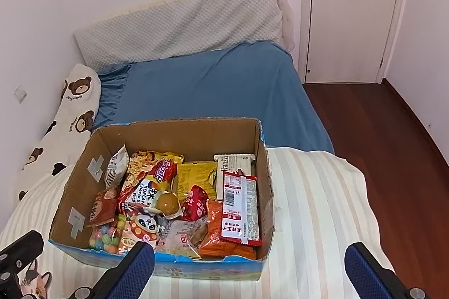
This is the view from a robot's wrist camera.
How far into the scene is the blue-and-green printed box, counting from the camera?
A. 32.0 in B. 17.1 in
B. 17.1 in
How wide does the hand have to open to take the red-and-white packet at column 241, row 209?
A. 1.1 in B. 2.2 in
B. 2.2 in
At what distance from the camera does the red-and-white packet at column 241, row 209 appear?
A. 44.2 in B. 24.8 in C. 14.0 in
C. 14.0 in
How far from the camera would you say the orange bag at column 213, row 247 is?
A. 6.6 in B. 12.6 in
B. 12.6 in
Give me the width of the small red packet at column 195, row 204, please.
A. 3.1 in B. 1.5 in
B. 1.5 in
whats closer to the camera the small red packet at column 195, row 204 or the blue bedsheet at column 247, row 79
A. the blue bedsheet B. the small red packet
B. the small red packet
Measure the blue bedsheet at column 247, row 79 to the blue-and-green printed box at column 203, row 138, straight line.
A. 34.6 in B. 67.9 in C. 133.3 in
A. 34.6 in
